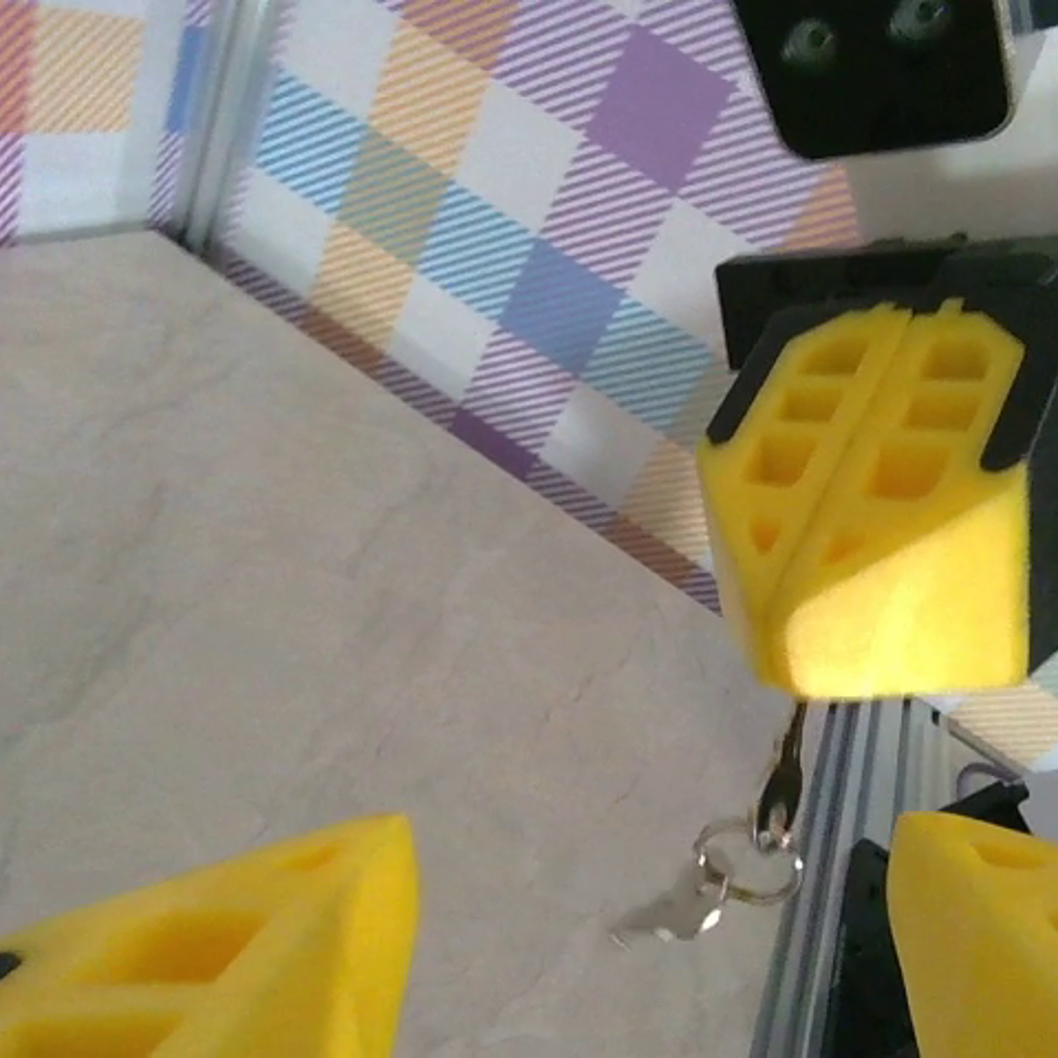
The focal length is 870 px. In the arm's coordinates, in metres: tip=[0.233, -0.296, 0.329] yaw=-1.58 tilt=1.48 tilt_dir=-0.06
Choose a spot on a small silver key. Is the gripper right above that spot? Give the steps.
Small silver key: at (686, 913)
Spot straight below the gripper: below the picture
Error right in the picture ~ 0.179 m
Error up in the picture ~ 0.230 m
Picture right, in the arm's axes = (cos(yaw), sin(yaw)) = (cos(-1.58), sin(-1.58)) = (-0.009, -1.000)
Picture up, in the arm's axes = (-sin(yaw), cos(yaw)) = (1.000, -0.009)
Move = error right * picture right + error up * picture up = 0.179 * (-0.009, -1.000) + 0.230 * (1.000, -0.009) = (0.228, -0.181) m
New position = tip + move = (0.233, -0.296) + (0.228, -0.181) = (0.461, -0.477) m
Length of the move = sqrt(0.228**2 + (-0.181)**2) = 0.291 m
Lined up (within 0.02 m)? 0.291 >= 0.02, so no
